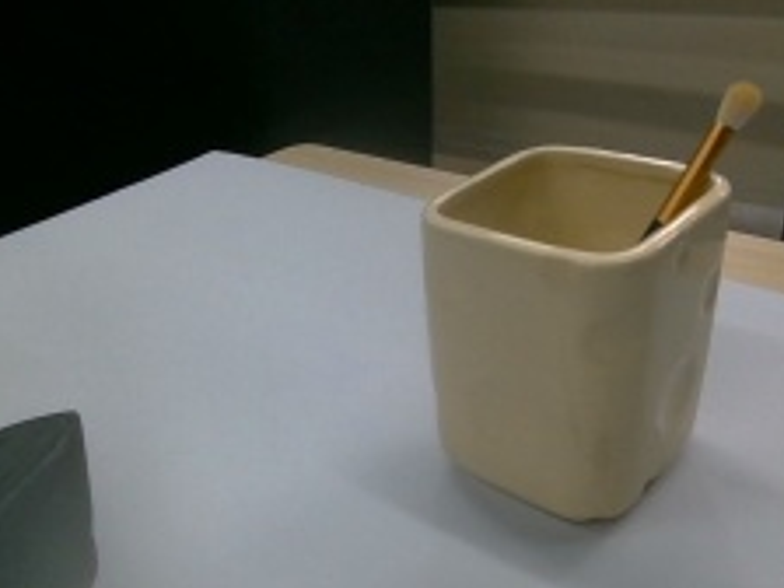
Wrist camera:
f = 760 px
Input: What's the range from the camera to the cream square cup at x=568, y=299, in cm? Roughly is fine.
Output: Estimated at 22 cm.
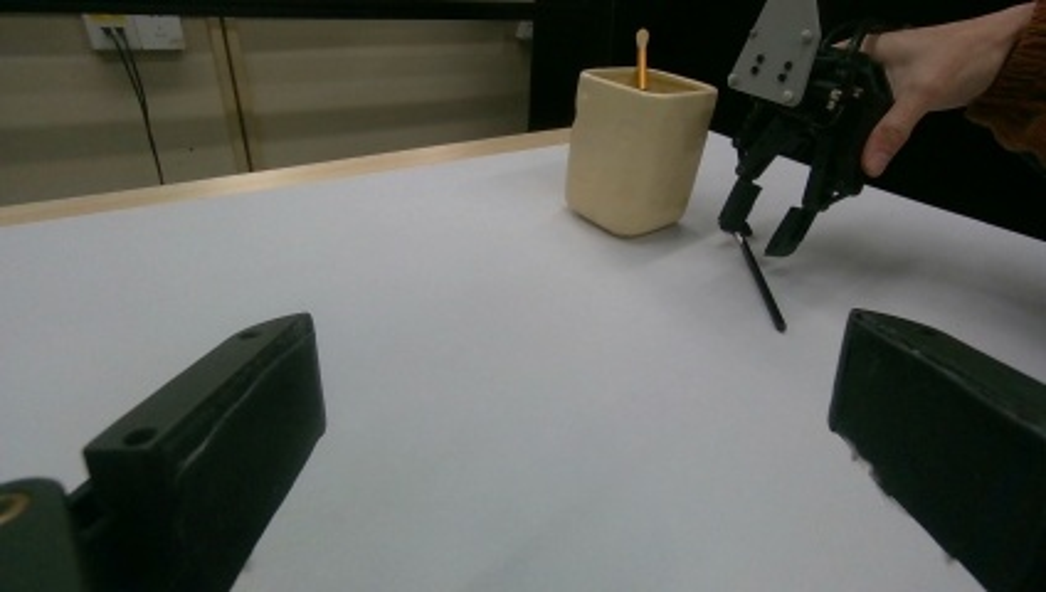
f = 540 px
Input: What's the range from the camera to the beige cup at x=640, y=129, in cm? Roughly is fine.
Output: Estimated at 37 cm.
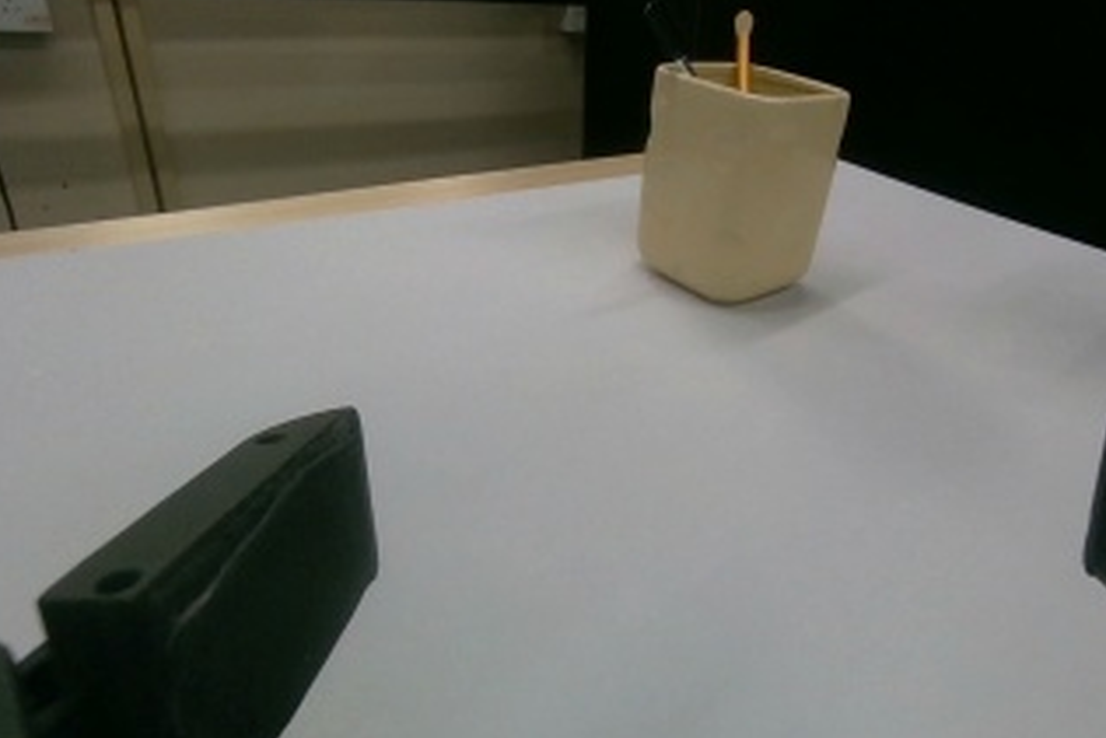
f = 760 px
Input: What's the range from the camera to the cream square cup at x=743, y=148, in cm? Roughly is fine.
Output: Estimated at 37 cm.
